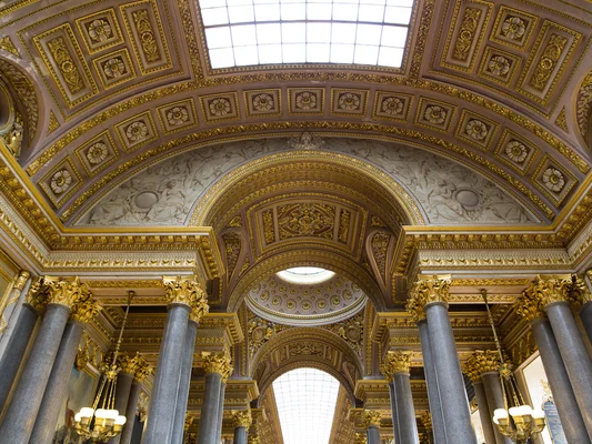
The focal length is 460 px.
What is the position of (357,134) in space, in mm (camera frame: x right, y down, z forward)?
(1717, -2447, 12913)

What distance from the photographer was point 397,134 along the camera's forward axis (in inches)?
505

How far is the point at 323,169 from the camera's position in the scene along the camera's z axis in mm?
12955

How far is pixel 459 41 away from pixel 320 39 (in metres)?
3.21

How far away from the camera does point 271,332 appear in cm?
2197

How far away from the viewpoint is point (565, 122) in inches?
395

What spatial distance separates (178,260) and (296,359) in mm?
16053

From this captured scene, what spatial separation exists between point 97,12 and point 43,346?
688 centimetres

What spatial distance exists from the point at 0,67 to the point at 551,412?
48.2 ft

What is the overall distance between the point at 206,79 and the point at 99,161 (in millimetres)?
3425

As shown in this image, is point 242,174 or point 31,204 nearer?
point 31,204

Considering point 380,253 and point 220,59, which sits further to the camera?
point 380,253

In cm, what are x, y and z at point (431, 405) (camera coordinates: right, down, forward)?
(281, 381, 951)

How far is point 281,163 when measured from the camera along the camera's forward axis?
500 inches

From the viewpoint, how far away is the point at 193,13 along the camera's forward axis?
9993mm

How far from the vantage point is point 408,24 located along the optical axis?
1037 cm

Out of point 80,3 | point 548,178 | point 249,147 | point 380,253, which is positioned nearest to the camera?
point 80,3

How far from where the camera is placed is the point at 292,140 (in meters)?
13.0

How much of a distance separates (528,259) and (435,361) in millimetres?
3436

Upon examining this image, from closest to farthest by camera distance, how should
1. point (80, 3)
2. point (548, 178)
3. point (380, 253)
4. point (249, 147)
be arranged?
point (80, 3) < point (548, 178) < point (249, 147) < point (380, 253)

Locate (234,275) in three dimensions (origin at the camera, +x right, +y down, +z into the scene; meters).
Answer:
(-2.03, 1.80, 15.44)

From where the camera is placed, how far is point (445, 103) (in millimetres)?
11689

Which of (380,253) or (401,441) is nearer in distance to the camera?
(401,441)
